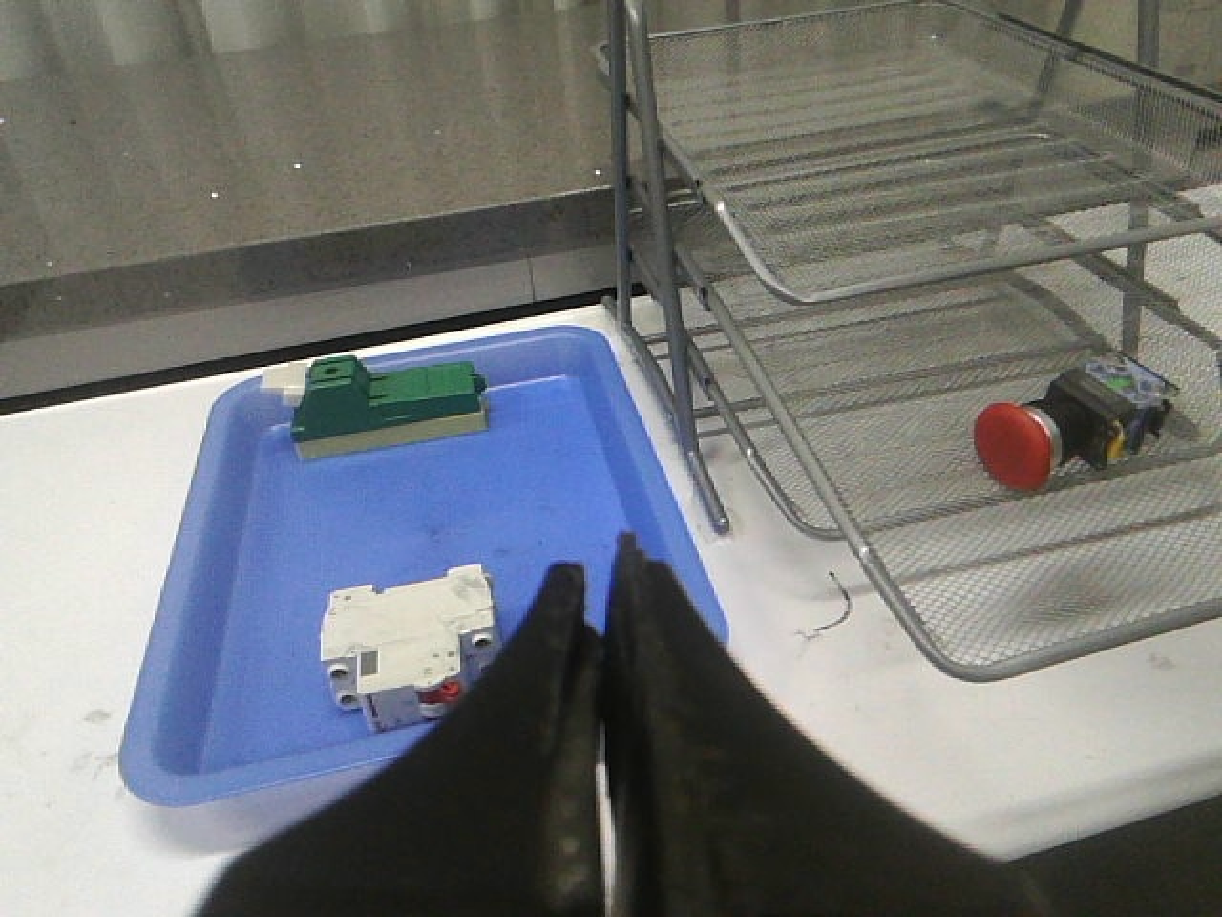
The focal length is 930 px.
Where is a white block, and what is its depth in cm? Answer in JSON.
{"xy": [405, 648], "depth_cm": 41.3}
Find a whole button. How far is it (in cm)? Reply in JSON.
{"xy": [1060, 426], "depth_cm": 38.3}
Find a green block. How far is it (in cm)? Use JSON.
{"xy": [384, 402], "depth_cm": 58.6}
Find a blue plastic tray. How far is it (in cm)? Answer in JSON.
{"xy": [575, 461], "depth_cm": 57.2}
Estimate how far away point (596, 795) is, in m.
0.082
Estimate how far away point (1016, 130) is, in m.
0.539
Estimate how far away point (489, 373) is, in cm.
64.5
